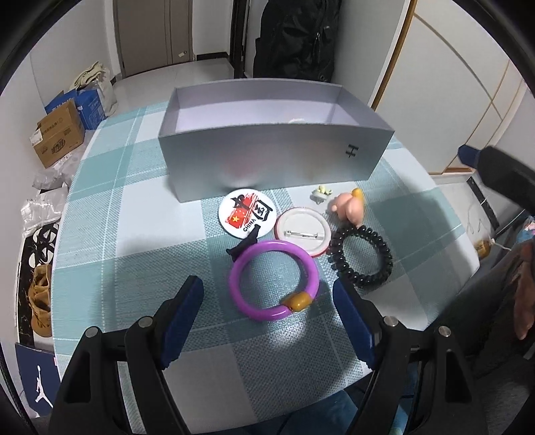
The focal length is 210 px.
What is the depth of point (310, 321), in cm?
11.7
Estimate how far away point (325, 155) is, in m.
0.149
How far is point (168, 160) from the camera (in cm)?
11.8
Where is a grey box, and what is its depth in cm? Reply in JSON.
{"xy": [259, 133], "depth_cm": 11.9}
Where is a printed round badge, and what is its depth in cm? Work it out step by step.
Location: (244, 209)
Edges: (218, 215), (275, 211)
Size in pixels = √((275 − 218)² + (215 − 211)²) = 57 px
Real size ≈ 4.2 cm
Distance = focal length × real size ÷ size in pixels = 210 × 4.2 ÷ 57 = 15.5 cm
